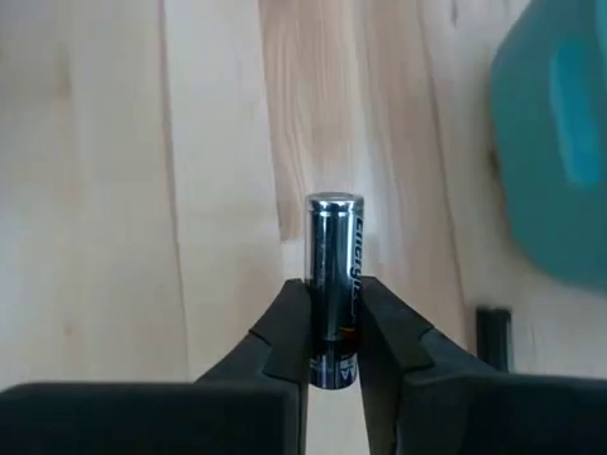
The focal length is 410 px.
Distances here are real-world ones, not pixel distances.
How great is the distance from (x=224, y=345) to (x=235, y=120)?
99mm

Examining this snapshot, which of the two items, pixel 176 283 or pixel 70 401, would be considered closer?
pixel 70 401

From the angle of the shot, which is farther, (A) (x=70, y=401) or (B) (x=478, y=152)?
(B) (x=478, y=152)

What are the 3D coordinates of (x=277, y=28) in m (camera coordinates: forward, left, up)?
(0.191, 0.012, 0.093)

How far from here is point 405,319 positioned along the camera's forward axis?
0.262 feet

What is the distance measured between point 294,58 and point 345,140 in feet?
0.15

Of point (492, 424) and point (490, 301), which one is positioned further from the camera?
point (490, 301)

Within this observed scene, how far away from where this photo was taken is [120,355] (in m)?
0.17

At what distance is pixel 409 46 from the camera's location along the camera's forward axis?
7.72 inches

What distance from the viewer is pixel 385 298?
90 millimetres

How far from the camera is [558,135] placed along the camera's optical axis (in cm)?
13.2

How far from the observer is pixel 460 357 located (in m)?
0.07

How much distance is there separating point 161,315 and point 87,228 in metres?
0.05

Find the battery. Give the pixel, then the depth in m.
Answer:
(333,285), 0.090 m

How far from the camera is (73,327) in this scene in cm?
16.6

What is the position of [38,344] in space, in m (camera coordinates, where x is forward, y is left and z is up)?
(0.164, 0.112, -0.049)

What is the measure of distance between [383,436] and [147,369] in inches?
4.99

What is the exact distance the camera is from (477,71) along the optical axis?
19.8cm
